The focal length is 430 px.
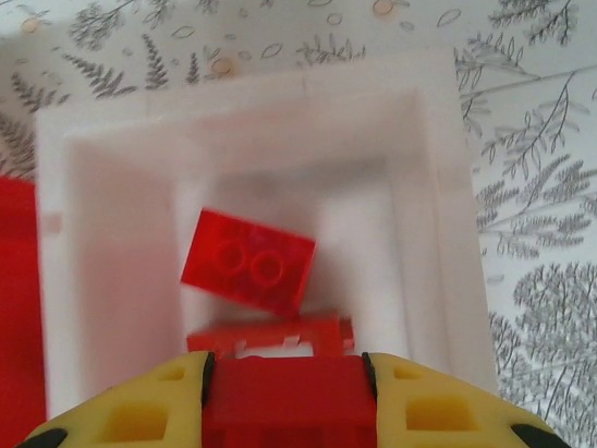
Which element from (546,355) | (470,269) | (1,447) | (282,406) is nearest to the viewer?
(282,406)

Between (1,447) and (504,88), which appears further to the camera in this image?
(504,88)

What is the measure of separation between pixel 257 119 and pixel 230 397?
0.261 feet

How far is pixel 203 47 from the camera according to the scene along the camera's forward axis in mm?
200

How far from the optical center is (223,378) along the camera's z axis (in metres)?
0.079

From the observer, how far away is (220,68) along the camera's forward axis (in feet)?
0.652

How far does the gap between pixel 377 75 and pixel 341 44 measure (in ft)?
0.299

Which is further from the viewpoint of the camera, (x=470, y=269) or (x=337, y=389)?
(x=470, y=269)

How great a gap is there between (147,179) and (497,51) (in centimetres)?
15.8

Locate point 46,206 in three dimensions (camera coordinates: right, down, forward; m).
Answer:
(-0.073, -0.005, 0.120)

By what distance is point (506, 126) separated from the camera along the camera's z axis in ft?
0.604

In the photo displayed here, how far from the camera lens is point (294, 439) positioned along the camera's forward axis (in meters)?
0.066

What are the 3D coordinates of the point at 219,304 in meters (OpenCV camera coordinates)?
(-0.035, 0.036, 0.188)

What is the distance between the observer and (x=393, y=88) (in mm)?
113

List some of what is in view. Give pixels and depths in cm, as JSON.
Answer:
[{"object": "red brick", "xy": [288, 423], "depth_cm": 6.5}, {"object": "smaller red block", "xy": [250, 262], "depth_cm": 16.4}, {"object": "white bin", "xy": [257, 101], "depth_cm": 11.7}]

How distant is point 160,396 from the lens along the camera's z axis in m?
0.072

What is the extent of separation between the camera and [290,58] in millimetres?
196

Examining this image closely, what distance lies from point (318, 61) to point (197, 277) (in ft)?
0.364
